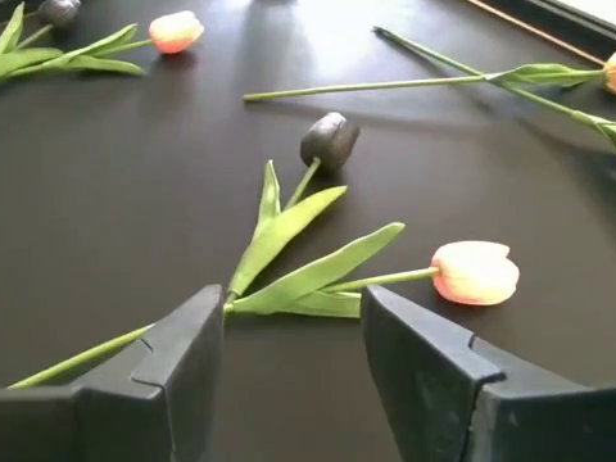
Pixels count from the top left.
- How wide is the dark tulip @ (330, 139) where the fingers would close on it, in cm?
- 3.4 cm
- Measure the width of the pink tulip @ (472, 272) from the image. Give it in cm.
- 4.5 cm
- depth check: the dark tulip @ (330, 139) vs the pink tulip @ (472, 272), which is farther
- the dark tulip
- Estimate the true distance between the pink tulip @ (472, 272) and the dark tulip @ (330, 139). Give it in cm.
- 12.2 cm
